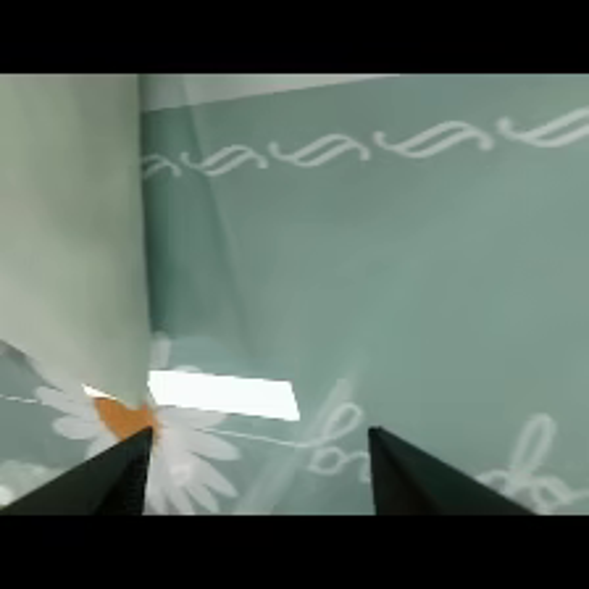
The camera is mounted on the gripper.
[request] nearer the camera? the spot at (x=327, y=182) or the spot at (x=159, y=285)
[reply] spot at (x=327, y=182)
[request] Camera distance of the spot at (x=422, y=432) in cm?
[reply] 22.0
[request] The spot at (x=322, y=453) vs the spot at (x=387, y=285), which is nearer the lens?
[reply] spot at (x=387, y=285)
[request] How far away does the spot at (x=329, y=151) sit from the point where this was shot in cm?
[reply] 19.2
